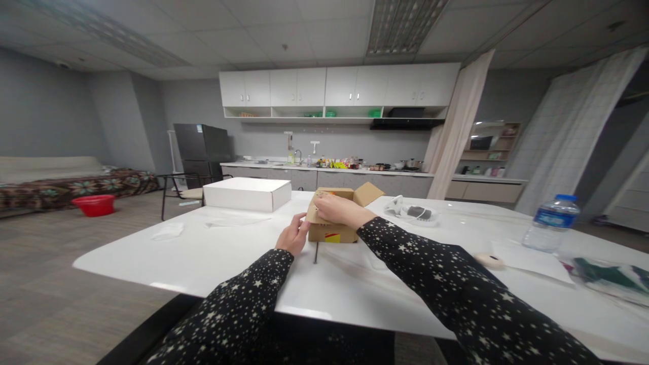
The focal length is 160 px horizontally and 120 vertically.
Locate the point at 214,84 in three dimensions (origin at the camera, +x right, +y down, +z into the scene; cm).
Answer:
(-165.9, -202.1, 242.5)

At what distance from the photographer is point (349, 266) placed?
388 millimetres

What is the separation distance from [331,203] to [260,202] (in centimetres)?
48.3

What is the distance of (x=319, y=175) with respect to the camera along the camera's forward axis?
7.872 ft

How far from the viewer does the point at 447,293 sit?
189 millimetres

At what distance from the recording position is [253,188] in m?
0.725

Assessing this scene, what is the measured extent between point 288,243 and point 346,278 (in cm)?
15.9

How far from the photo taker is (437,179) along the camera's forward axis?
2175 millimetres

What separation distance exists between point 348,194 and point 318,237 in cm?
25.3

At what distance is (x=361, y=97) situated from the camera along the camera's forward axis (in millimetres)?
2139

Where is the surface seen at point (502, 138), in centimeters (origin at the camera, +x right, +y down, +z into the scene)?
(279.7, -97.0, 249.6)

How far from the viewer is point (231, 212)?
708mm

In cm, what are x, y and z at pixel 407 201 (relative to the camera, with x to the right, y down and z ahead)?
(67.6, 18.2, 129.2)

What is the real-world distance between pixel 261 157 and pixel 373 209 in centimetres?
276.9

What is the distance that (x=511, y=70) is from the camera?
1888 millimetres

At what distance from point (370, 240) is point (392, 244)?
3.6 cm

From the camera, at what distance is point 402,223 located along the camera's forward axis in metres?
0.662
